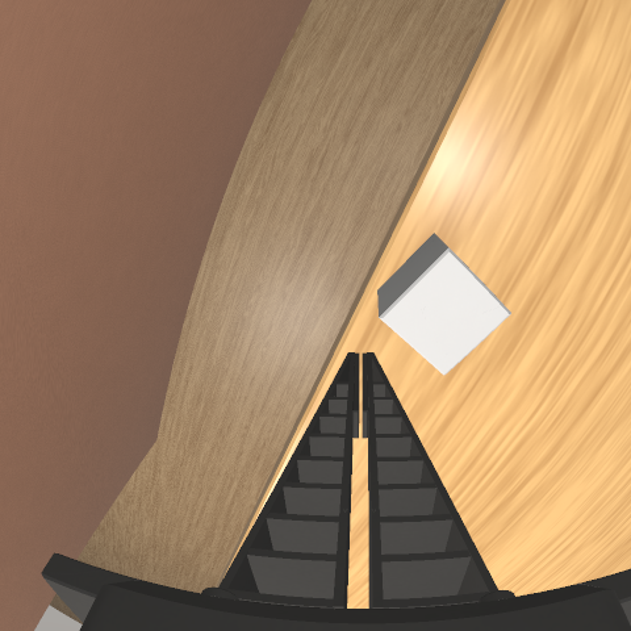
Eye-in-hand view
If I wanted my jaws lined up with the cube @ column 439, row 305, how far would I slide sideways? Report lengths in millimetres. 31 to the right
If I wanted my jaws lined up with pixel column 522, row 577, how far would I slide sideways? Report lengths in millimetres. 150 to the right
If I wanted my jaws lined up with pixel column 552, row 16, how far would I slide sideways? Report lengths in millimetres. 94 to the right
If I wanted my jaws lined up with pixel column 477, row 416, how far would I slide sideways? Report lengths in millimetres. 69 to the right
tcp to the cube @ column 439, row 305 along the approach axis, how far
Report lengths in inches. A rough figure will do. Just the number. 1
